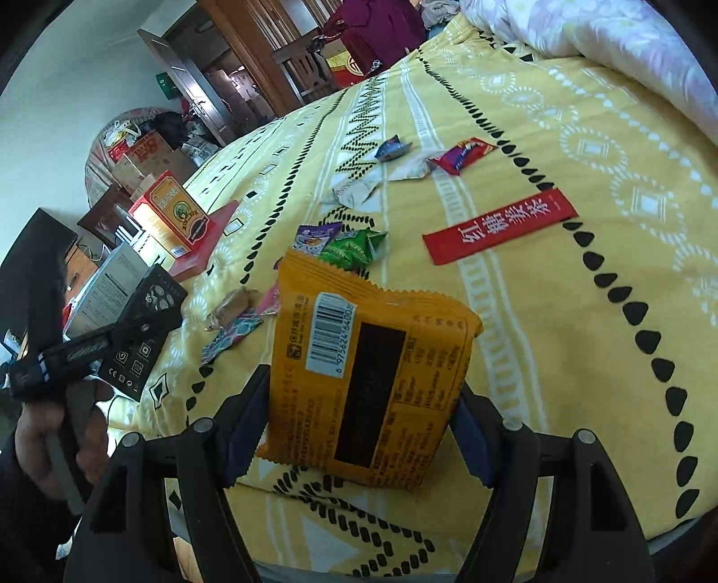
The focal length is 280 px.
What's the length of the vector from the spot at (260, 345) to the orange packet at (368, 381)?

roughly 15.4 centimetres

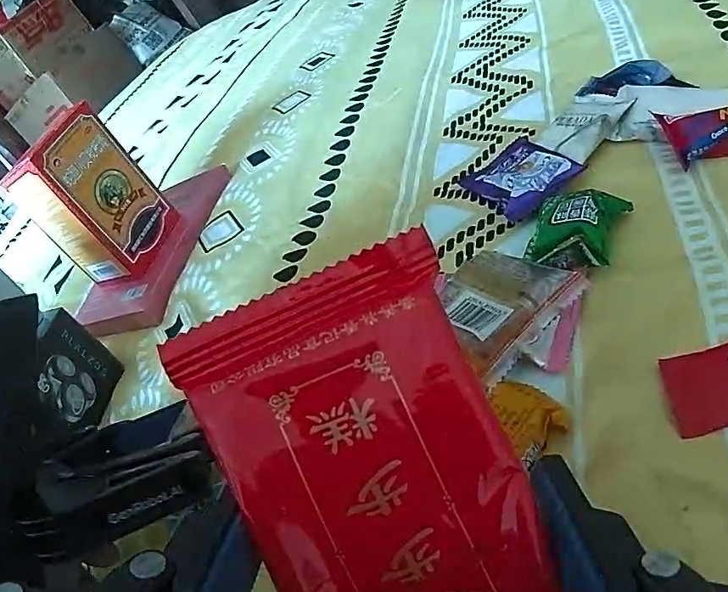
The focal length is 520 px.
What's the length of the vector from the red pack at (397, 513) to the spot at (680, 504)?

roughly 11.0 centimetres

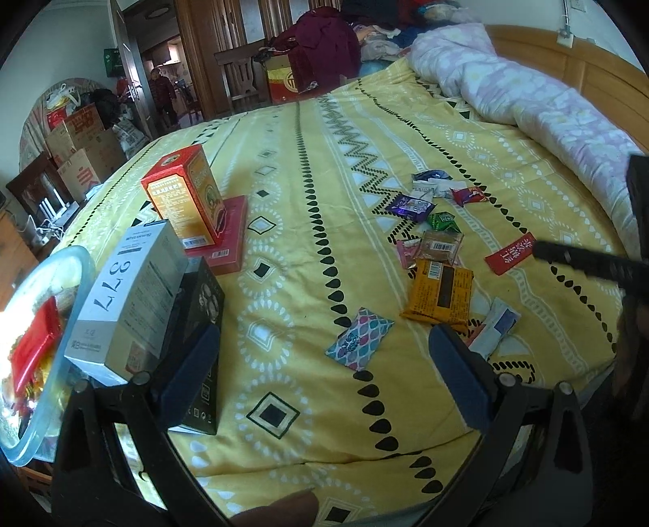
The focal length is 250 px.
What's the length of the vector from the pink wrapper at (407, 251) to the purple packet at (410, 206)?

roughly 9.3 centimetres

